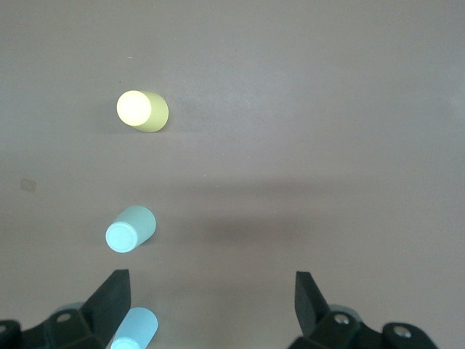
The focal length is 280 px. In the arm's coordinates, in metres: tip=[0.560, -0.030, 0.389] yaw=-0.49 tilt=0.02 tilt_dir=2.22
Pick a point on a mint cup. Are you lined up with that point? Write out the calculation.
Mint cup: pixel (133, 227)
Where the gripper would land: (230, 184)
Offset right in the image ≈ -0.166 m
Offset up in the image ≈ -0.063 m
Image right, in the arm's axes = (cos(yaw), sin(yaw)) = (cos(-0.49), sin(-0.49)) = (0.882, -0.471)
Image up, in the arm's axes = (-sin(yaw), cos(yaw)) = (0.471, 0.882)
Move = offset right · image right + offset up · image up = -0.166 · (0.882, -0.471) + (-0.063) · (0.471, 0.882) = (-0.176, 0.023) m
Goal = tip + move = (0.560, -0.030) + (-0.176, 0.023) = (0.384, -0.007) m
Distance to move = √((-0.176)² + 0.023²) = 0.177 m
Lined up (within 0.02 m)? 0.177 ≥ 0.02, so no
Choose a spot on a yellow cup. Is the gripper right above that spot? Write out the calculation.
Yellow cup: pixel (142, 109)
Where the gripper would land: (230, 184)
Offset right in the image ≈ -0.137 m
Offset up in the image ≈ 0.136 m
Image right, in the arm's axes = (cos(yaw), sin(yaw)) = (cos(-0.49), sin(-0.49)) = (0.882, -0.471)
Image up, in the arm's axes = (-sin(yaw), cos(yaw)) = (0.471, 0.882)
Move = offset right · image right + offset up · image up = -0.137 · (0.882, -0.471) + 0.136 · (0.471, 0.882) = (-0.057, 0.184) m
Goal = tip + move = (0.560, -0.030) + (-0.057, 0.184) = (0.503, 0.154) m
Distance to move = √((-0.057)² + 0.184²) = 0.193 m
Lined up (within 0.02 m)? 0.193 ≥ 0.02, so no
